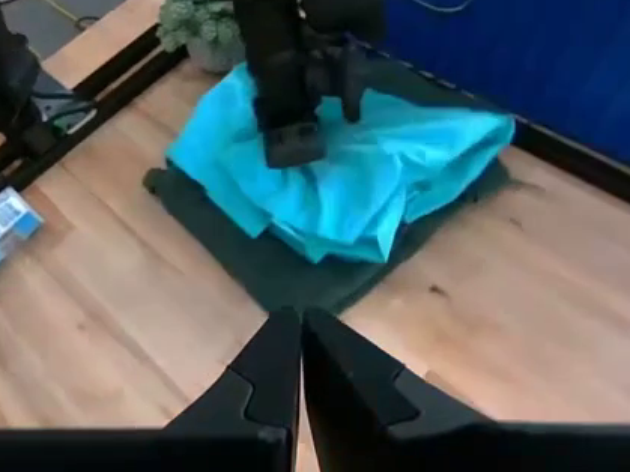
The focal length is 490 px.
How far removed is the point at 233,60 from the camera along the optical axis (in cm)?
64.9

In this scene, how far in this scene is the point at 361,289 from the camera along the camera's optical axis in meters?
0.514

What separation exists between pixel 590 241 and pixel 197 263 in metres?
0.411

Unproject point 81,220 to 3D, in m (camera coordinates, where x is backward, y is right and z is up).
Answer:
(-0.574, -0.289, 0.020)

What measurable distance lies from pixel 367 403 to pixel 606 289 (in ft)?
1.703

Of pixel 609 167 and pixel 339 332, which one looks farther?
pixel 609 167

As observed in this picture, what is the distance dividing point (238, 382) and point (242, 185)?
1.470ft

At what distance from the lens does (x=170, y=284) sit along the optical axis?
1.727 feet

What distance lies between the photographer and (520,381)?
464 millimetres

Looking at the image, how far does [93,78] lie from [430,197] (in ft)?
1.634

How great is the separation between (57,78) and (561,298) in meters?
0.716

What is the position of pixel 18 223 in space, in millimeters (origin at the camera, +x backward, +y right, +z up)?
(-530, -345, 15)

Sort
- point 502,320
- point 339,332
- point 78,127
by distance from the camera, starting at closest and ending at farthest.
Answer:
point 339,332 < point 502,320 < point 78,127

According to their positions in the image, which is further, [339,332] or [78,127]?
[78,127]

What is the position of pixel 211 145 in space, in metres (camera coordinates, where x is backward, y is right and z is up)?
(-0.540, -0.118, 0.102)

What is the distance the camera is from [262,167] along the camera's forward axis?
0.504m

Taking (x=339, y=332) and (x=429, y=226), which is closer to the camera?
(x=339, y=332)

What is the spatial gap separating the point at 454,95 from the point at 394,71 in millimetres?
84

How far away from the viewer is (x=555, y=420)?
446mm

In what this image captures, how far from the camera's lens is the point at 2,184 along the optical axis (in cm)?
58.7

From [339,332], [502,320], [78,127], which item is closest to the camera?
[339,332]

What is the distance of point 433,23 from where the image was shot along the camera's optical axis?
1.907ft

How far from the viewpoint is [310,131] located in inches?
17.97
